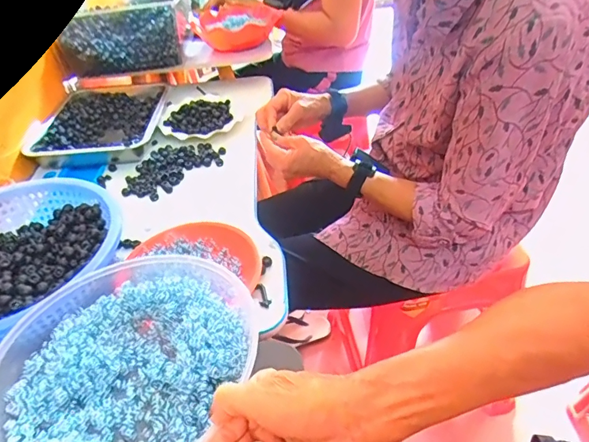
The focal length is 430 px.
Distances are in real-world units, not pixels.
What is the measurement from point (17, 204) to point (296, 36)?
896mm

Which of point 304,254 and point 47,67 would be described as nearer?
point 304,254

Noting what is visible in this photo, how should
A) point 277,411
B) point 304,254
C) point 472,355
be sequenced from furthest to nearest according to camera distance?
point 304,254
point 472,355
point 277,411

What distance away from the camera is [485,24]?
45.7cm

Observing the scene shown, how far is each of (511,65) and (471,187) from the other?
0.170 metres

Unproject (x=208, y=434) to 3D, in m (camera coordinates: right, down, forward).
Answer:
(-0.059, 0.147, 0.298)

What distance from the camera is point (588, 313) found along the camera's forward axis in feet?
1.004

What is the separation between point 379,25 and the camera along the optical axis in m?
1.422

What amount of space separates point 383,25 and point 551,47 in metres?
1.025

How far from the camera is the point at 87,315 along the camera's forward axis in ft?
1.377

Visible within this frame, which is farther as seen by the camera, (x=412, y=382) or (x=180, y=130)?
(x=180, y=130)

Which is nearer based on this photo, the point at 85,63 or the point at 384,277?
the point at 384,277

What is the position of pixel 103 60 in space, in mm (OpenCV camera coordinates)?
(-443, -372, 1001)

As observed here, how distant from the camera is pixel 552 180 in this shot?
659mm

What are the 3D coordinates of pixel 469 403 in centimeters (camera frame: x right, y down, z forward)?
(12.2, 12.7, 30.0)

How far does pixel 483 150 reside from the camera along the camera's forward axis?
52.6 cm

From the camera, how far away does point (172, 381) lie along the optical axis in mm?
361

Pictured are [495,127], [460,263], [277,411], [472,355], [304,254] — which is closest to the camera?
[277,411]

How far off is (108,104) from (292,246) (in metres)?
0.593

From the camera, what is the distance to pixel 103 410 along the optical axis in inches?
13.95

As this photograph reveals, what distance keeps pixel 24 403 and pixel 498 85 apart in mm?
545

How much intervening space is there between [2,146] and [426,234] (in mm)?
755

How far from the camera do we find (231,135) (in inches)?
34.91
